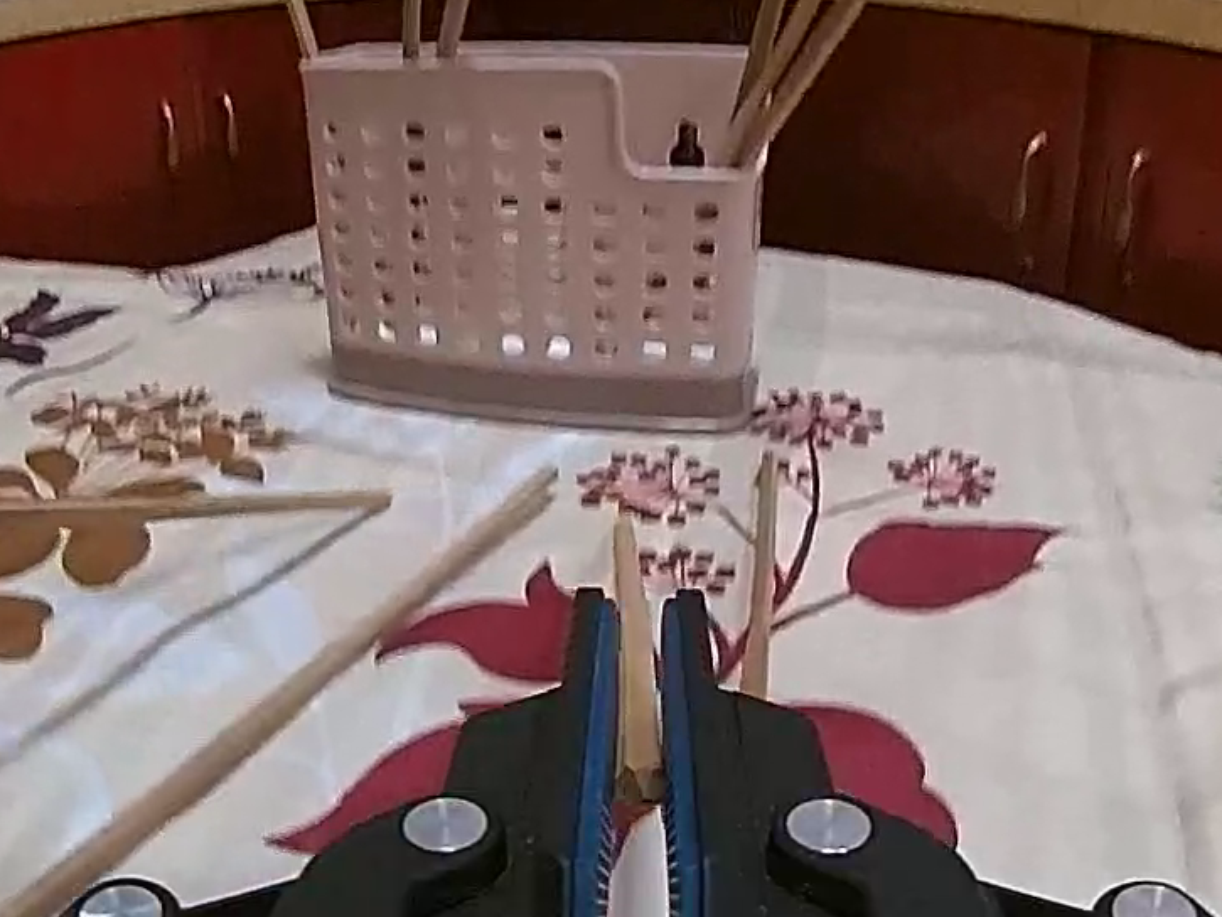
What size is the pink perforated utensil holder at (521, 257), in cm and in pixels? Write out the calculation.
True span ≈ 14.8 cm
Edge pixels: (530, 46), (530, 418)
Span in the image = 418 - 46 = 372 px
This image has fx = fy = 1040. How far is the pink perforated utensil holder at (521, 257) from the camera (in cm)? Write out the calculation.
Distance = focal length * true span / span in the image = 1040 * 14.8 / 372 = 41.4 cm
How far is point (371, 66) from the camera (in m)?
0.381
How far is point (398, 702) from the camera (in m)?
0.263
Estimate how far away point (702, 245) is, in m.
0.391
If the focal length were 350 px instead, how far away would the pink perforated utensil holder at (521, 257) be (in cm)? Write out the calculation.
Distance = focal length * true span / span in the image = 350 * 14.8 / 372 = 13.9 cm
